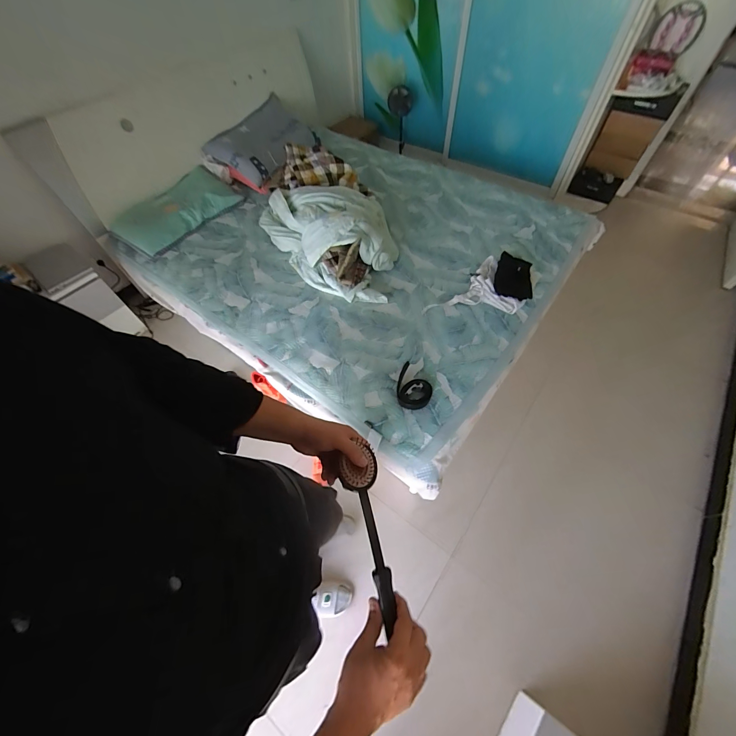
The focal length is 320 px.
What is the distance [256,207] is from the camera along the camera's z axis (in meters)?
1.937

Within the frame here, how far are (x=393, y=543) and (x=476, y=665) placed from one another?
0.464m

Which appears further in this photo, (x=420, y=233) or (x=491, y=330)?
(x=420, y=233)

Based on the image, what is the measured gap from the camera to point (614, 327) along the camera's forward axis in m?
2.095

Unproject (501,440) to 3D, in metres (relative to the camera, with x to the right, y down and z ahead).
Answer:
(0.693, 0.377, 1.671)

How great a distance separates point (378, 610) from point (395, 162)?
2.421 m

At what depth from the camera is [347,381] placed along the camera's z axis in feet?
4.164

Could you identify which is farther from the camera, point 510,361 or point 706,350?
point 706,350

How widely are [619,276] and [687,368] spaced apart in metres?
0.827

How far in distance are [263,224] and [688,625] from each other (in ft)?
7.789

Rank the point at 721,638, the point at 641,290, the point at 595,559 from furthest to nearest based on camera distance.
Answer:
the point at 641,290 → the point at 595,559 → the point at 721,638

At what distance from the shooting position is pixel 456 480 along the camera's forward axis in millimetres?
1550

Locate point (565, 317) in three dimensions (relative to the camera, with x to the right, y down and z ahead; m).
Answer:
(1.330, -0.340, 2.174)

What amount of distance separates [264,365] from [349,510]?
73.1 centimetres

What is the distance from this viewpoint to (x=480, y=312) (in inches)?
57.84

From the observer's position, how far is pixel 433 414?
1.171 metres

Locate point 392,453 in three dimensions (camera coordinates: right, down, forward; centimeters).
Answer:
(8.8, 30.2, 114.4)

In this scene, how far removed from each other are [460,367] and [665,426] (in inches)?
48.71

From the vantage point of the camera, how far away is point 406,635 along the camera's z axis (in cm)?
44.3

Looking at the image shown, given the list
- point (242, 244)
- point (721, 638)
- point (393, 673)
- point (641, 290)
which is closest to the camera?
point (393, 673)

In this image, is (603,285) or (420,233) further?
(603,285)

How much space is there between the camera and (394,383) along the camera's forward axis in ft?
4.086

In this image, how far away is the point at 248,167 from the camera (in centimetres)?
194.7
